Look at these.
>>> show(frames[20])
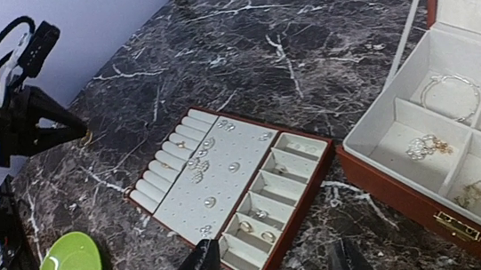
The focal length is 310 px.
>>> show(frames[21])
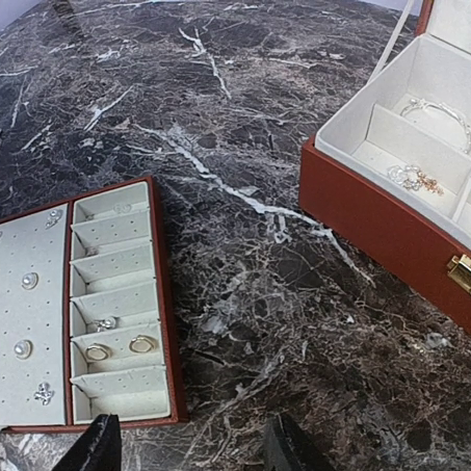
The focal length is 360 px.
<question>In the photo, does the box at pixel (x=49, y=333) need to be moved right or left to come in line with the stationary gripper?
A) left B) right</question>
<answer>B) right</answer>
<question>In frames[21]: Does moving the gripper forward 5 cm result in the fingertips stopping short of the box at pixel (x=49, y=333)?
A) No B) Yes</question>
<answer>B) Yes</answer>
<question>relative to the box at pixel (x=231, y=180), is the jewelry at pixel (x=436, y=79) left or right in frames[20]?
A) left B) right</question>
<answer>B) right</answer>
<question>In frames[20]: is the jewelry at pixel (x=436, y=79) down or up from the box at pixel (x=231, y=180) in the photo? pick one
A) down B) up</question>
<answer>B) up</answer>
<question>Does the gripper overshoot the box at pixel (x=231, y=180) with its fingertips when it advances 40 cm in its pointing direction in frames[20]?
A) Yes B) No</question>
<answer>A) Yes</answer>
